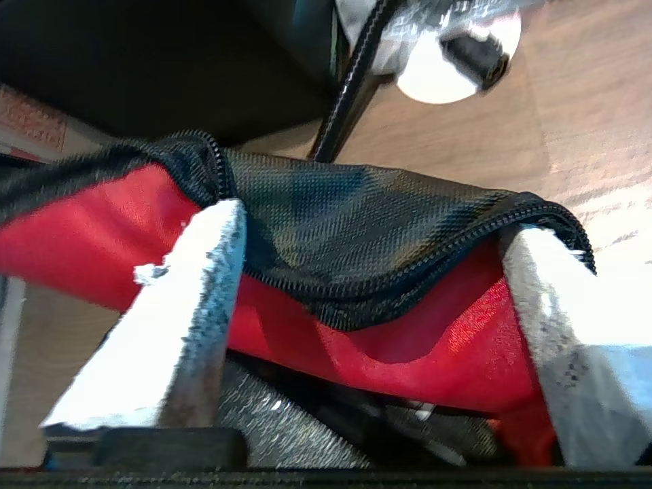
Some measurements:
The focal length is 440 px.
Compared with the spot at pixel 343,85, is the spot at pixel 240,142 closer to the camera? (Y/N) N
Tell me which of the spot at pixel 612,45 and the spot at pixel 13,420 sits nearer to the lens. the spot at pixel 612,45
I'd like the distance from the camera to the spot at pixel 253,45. 353 mm
